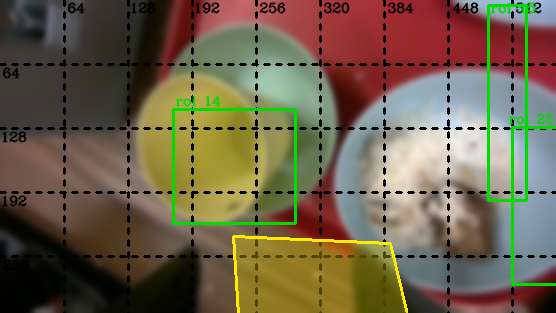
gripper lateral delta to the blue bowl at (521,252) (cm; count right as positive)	+13.4
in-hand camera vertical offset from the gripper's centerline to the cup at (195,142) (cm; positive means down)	-0.4
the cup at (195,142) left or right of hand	left
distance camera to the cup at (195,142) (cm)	17.8
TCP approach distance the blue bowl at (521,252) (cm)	4.6
